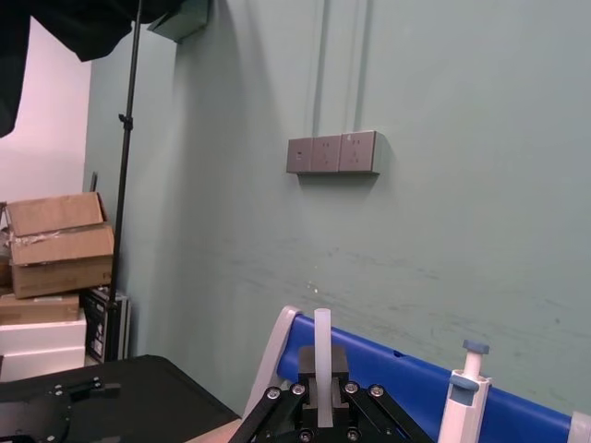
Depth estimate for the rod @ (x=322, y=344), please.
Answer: It's roughly 0.157 meters from the lens.
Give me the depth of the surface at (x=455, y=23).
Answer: Depth: 0.677 meters.
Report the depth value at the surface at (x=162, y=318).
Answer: I'd say 1.489 meters.
